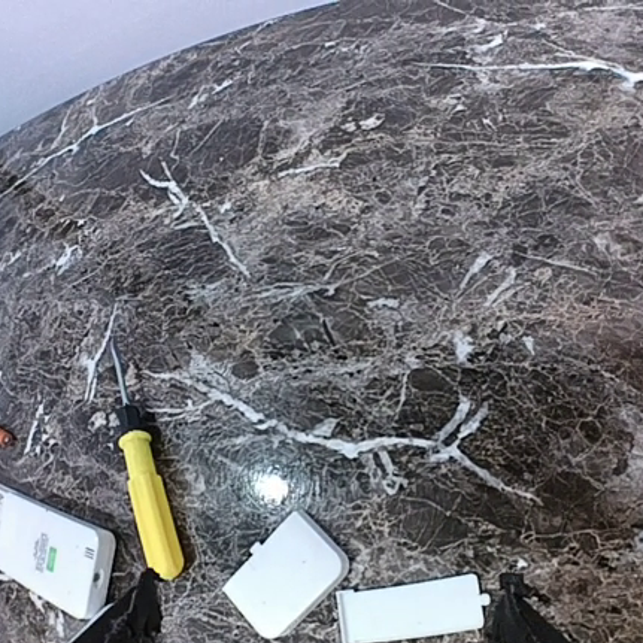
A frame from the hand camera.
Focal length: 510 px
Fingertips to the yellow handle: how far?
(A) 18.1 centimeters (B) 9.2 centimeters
(A) 18.1 centimeters
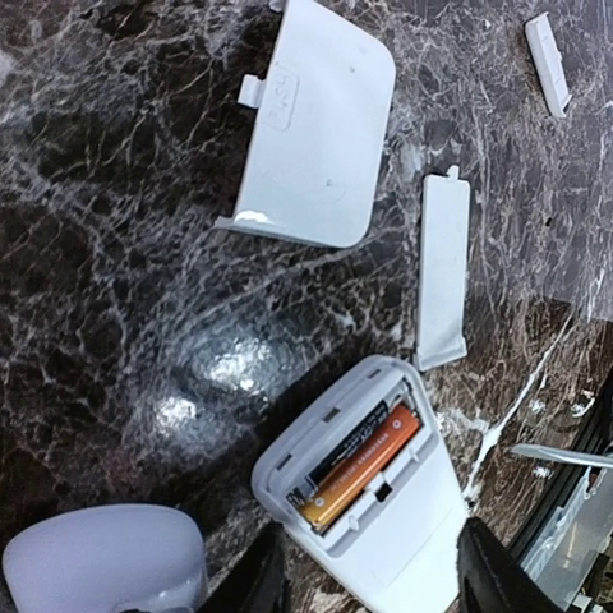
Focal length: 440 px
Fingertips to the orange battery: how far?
1.8 centimeters
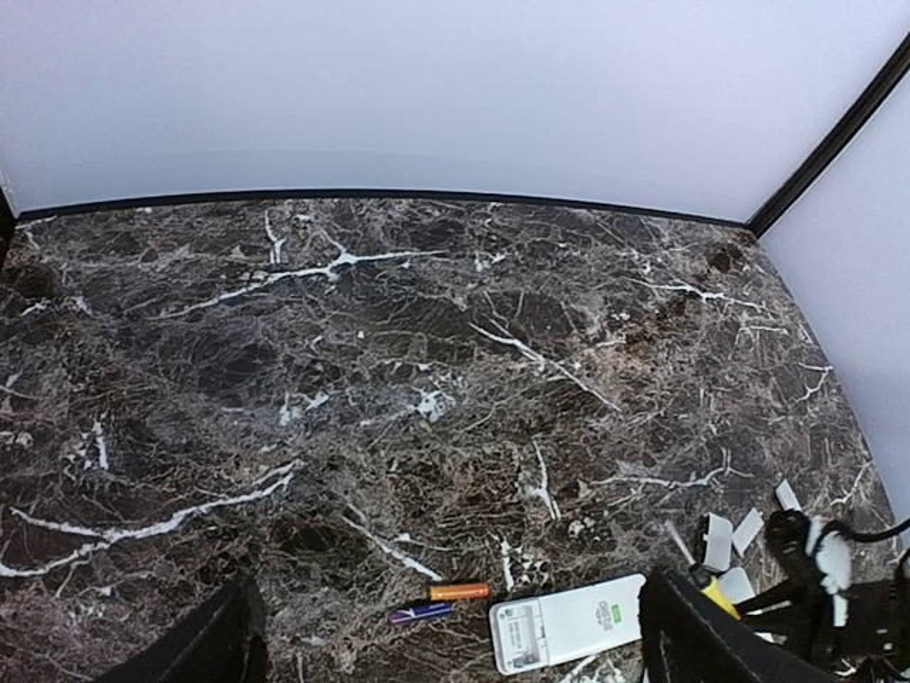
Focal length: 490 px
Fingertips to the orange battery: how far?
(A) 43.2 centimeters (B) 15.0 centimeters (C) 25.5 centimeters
(C) 25.5 centimeters
